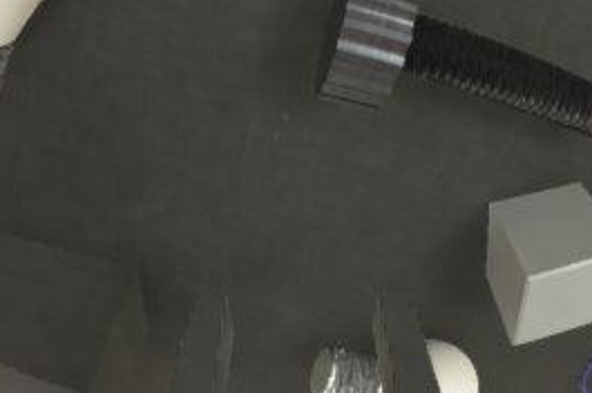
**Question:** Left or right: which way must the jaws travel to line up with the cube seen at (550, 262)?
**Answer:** right

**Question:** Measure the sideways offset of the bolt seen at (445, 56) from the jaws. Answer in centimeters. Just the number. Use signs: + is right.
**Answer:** 3.4

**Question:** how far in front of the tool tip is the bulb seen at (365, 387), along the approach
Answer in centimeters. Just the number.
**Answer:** 2.3

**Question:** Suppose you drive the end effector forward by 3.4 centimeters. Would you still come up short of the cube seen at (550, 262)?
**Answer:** no

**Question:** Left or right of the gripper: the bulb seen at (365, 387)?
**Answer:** right

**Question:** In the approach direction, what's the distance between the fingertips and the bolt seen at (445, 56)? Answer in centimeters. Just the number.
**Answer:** 3.0

